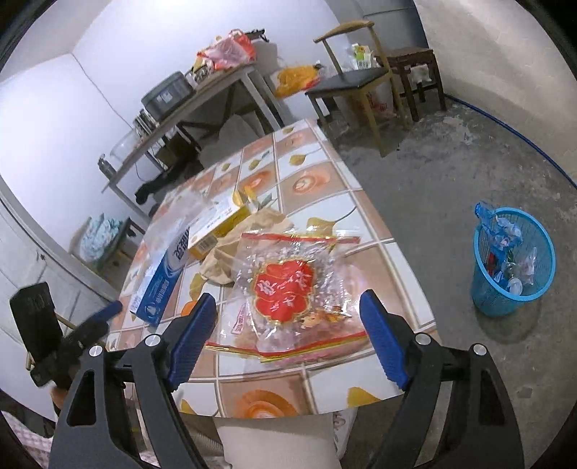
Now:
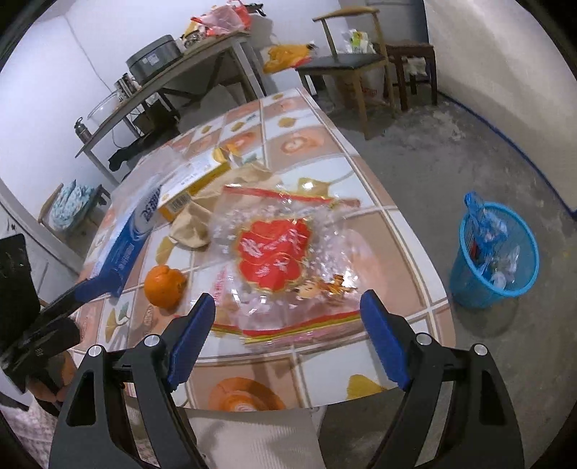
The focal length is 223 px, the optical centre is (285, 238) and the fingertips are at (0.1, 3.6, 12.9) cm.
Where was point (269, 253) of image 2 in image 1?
[280, 292]
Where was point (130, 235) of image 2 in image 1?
[164, 272]
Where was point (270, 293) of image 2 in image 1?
[279, 324]
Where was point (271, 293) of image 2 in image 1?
[280, 324]
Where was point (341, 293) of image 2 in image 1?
[339, 321]
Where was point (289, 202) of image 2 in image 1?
[298, 243]
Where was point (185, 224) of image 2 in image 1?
[213, 264]
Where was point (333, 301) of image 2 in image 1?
[333, 327]
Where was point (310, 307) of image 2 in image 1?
[315, 332]
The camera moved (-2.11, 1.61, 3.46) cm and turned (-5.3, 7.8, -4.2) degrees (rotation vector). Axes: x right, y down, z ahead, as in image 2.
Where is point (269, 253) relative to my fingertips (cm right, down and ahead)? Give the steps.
In image 1: (280, 292)
Lens distortion: small
Corrected for the turn = (280, 292) rotated by (5.3, -7.8, 4.2) degrees = (247, 270)
Parallax in x = 247 - 269 = -22 px
Pixels from centre = 247 - 285 = -38 px
Depth = (focal length * move right - pixels from centre * move ahead) / parallax = (223 * (-2.11) - (-38) * 3.46) / (-22) = (-470.53 - (-131.48)) / (-22) = -339.05 / (-22) = 15.4 cm
Right of the camera = (x - centre x) * depth / focal length = (269 - 285) * 15.4 / 223 = -1.1 cm
Down from the camera = (y - centre y) * depth / focal length = (253 - 238) * 15.4 / 223 = 1.0 cm
From the fingertips = (right, down, depth) - fingertips = (-1.1, 1.0, 15.4) - (0.1, 3.6, 12.9) = (-1.2, -2.6, 2.5) cm
Between the fingers? no
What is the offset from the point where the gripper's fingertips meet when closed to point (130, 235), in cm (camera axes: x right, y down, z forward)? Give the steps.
In image 1: (164, 272)
Lens distortion: too large to triangulate
Estimated depth: about 26.4 cm
Right of the camera: about -22.4 cm
Down from the camera: about -0.4 cm
From the fingertips = (right, down, depth) - fingertips = (-22.4, -0.4, 26.4) - (0.1, 3.6, 12.9) = (-22.5, -4.0, 13.5) cm
Between the fingers? no
